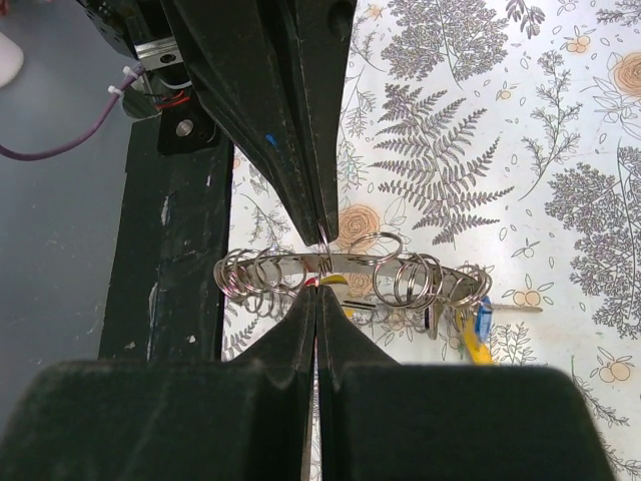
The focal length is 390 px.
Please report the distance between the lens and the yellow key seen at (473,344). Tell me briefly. Roughly 10.0 inches.
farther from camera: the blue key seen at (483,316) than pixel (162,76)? No.
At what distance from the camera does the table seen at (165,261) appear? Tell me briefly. 14.2 inches or so.
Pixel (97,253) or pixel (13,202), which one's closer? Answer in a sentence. Pixel (97,253) is closer.
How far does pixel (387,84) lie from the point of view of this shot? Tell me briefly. Close to 13.7 inches.
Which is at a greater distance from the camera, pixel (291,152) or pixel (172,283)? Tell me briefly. Pixel (172,283), by depth.
